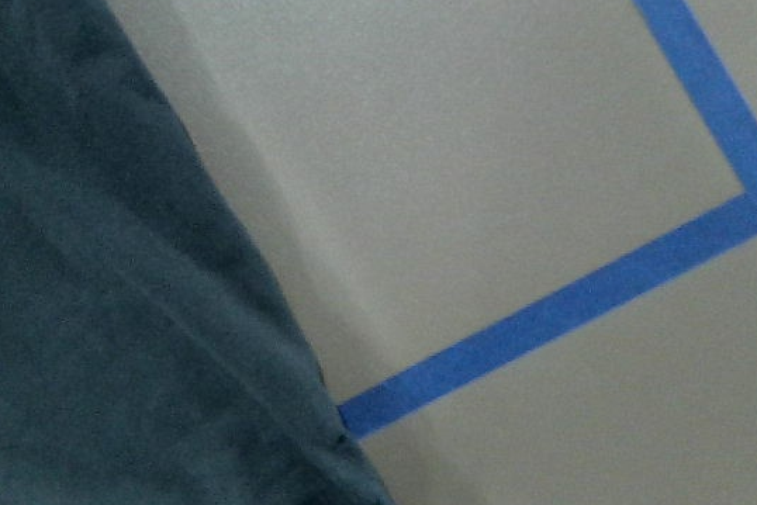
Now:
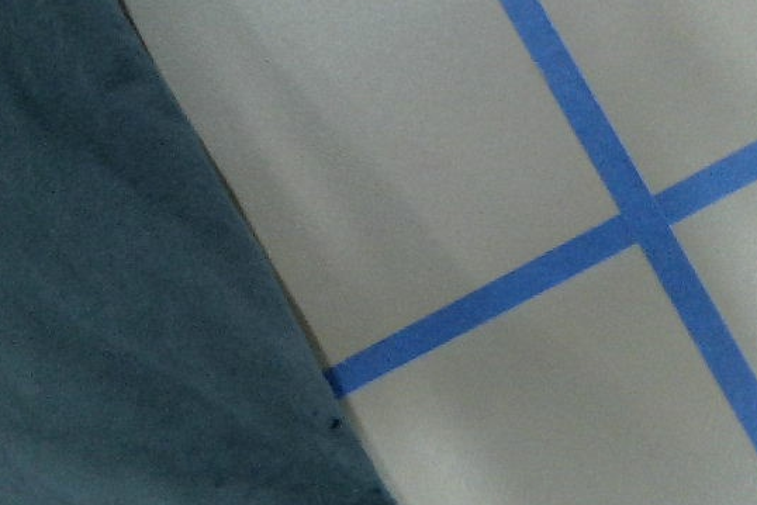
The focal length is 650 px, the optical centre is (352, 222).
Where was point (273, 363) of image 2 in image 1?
[301, 382]
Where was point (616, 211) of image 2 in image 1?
[741, 190]
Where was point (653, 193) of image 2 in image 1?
out of view
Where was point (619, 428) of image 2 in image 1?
[745, 466]
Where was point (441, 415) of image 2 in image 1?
[514, 449]
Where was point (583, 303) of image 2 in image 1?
[697, 306]
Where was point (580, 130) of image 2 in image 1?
[692, 86]
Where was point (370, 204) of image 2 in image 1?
[424, 181]
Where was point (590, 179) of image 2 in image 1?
[705, 148]
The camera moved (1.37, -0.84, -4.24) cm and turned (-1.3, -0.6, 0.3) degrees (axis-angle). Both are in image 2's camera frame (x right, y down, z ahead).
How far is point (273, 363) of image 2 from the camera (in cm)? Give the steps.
Same point in image 1: (301, 382)
Lens distortion: small
With the camera's turn undone = (301, 382) rotated by (1.3, 0.6, -0.3) degrees = (309, 367)
Disparity in x = 309 - 273 = 36 px
Pixels from centre = 309 - 352 = -43 px
Depth = (focal length · move right - pixels from centre · move ahead) / disparity = (650 · 1.37 - (-43) · (-4.24)) / 36 = (890.5 - 182.32) / 36 = 708.18 / 36 = 19.7 cm
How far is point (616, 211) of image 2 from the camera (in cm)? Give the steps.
Same point in image 1: (741, 190)
Lens distortion: small
With the camera's turn undone = (741, 190) rotated by (1.3, 0.6, -0.3) degrees = (751, 173)
Disparity in x = 751 - 616 = 135 px
Pixels from centre = 751 - 352 = 399 px
Depth = (focal length · move right - pixels from centre · move ahead) / disparity = (650 · 1.37 - 399 · (-4.24)) / 135 = (890.5 - (-1691.76)) / 135 = 2582.26 / 135 = 19.1 cm
